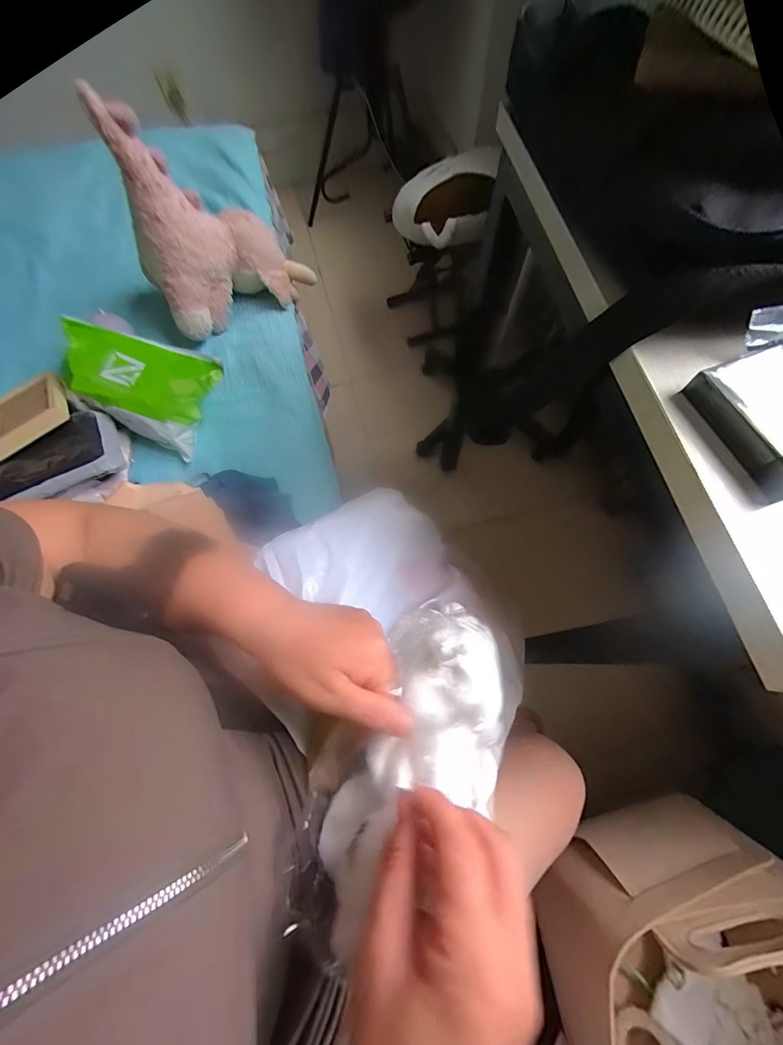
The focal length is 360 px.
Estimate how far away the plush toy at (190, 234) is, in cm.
58.3
